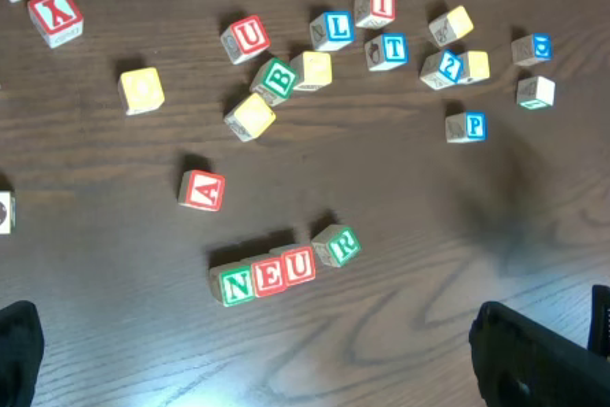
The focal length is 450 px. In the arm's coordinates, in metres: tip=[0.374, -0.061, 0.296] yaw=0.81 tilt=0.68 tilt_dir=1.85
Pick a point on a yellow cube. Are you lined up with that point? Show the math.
Yellow cube: at (141, 92)
Spot straight below the gripper: (113, 248)
Gap right in the image: about 0.013 m
Gap up in the image: about 0.127 m
Image right, in the arm's axes = (cos(yaw), sin(yaw)) = (cos(0.81), sin(0.81)) = (0.689, 0.724)
Image up, in the arm's axes = (-sin(yaw), cos(yaw)) = (-0.724, 0.689)
Move = gap right * image right + gap up * image up = 0.013 * (0.689, 0.724) + 0.127 * (-0.724, 0.689) = (-0.083, 0.097) m
New position = tip + move = (0.374, -0.061) + (-0.083, 0.097) = (0.291, 0.036) m
Length of the move = sqrt((-0.083)^2 + 0.097^2) = 0.128 m
Lined up (within 0.02 m)? 0.128 >= 0.02, so no
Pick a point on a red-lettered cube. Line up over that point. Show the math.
Red-lettered cube: at (202, 189)
Spot straight below the gripper: (113, 248)
Gap right in the image: about 0.066 m
Gap up in the image: about 0.049 m
Image right, in the arm's axes = (cos(yaw), sin(yaw)) = (cos(0.81), sin(0.81)) = (0.689, 0.724)
Image up, in the arm's axes = (-sin(yaw), cos(yaw)) = (-0.724, 0.689)
Move = gap right * image right + gap up * image up = 0.066 * (0.689, 0.724) + 0.049 * (-0.724, 0.689) = (0.010, 0.082) m
New position = tip + move = (0.374, -0.061) + (0.010, 0.082) = (0.384, 0.021) m
Length of the move = sqrt(0.010^2 + 0.082^2) = 0.083 m
Already lined up (within 0.02 m)? 0.083 >= 0.02, so no
